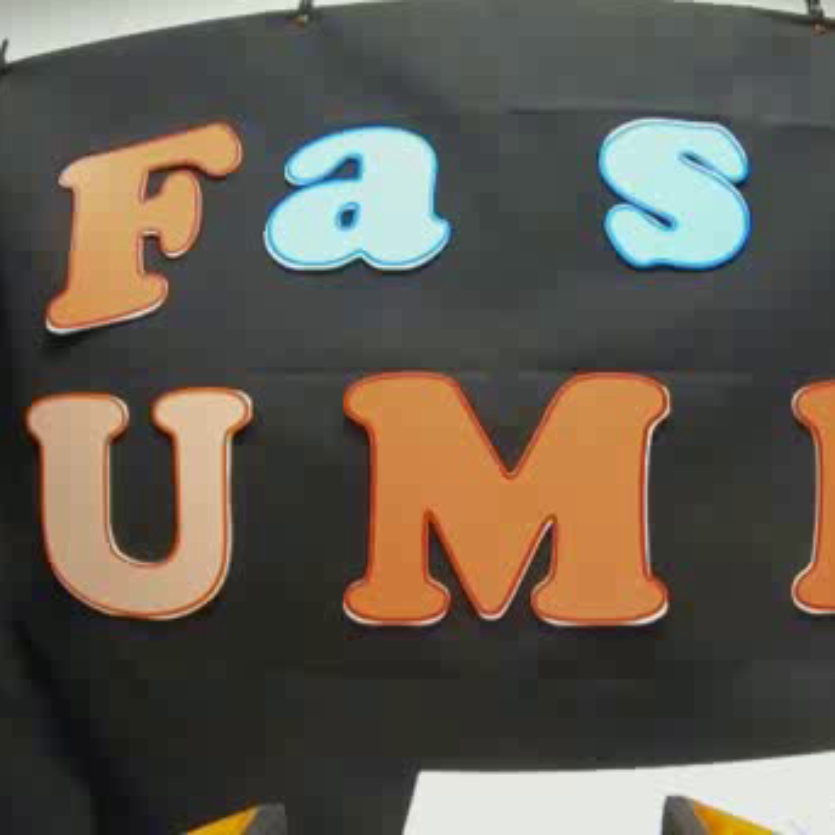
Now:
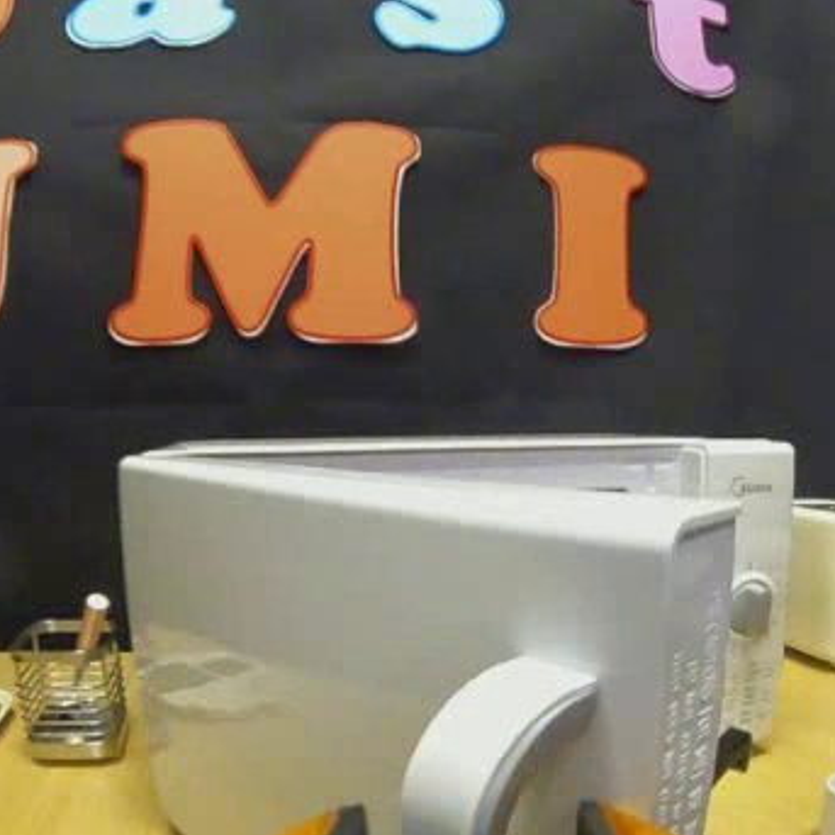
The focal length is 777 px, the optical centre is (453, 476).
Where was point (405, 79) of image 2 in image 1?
[644, 305]
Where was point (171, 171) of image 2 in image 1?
[399, 435]
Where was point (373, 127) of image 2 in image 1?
[616, 379]
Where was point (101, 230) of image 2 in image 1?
[328, 495]
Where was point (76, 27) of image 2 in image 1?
[275, 241]
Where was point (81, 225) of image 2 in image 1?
[307, 487]
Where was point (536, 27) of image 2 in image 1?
[783, 225]
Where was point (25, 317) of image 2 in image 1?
[255, 584]
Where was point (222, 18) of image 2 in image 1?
[435, 231]
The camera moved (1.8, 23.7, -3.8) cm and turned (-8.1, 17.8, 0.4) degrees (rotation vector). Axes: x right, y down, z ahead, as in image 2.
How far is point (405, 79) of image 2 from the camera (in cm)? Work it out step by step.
Same point in image 1: (644, 305)
Lens distortion: too large to triangulate
Depth ≈ 90.4 cm
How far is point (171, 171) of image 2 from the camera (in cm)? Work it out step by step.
Same point in image 1: (399, 435)
Lens distortion: too large to triangulate
Depth ≈ 83.7 cm
